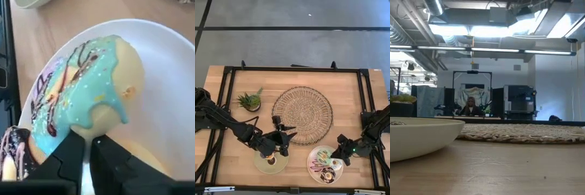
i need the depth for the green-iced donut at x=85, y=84 ~9.8 cm
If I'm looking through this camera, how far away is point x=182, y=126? ~12.5 cm
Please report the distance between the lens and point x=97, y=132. ~9.2 cm
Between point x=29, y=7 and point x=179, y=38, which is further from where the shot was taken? Point x=29, y=7
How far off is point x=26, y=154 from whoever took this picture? ~13.0 cm
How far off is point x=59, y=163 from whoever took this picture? ~6.5 cm
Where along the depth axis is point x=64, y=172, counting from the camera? ~6.0 cm
